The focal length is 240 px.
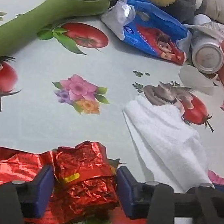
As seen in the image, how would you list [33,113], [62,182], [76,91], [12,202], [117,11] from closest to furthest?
[12,202]
[62,182]
[33,113]
[76,91]
[117,11]

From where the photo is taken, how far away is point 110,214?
0.551 ft

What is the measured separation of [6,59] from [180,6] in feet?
0.977

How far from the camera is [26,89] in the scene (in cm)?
21.9

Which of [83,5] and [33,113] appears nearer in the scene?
[33,113]

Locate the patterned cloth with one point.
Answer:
(34, 64)

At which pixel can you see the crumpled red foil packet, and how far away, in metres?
(82, 181), 0.151 metres

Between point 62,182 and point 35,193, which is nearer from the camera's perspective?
point 35,193

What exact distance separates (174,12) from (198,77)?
12.4cm

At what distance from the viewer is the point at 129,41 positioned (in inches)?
13.21

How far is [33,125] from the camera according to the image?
0.195 meters

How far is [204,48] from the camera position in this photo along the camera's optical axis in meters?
0.395

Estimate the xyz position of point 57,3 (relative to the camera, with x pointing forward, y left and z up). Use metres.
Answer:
(0.314, 0.074, 0.153)

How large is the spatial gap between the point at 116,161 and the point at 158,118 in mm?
66

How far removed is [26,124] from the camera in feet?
0.633

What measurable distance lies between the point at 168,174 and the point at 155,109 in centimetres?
7.0

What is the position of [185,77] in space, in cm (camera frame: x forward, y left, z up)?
(35.8, -11.2, 5.2)

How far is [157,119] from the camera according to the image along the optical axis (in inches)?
9.55

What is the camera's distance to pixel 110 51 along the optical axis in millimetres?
328
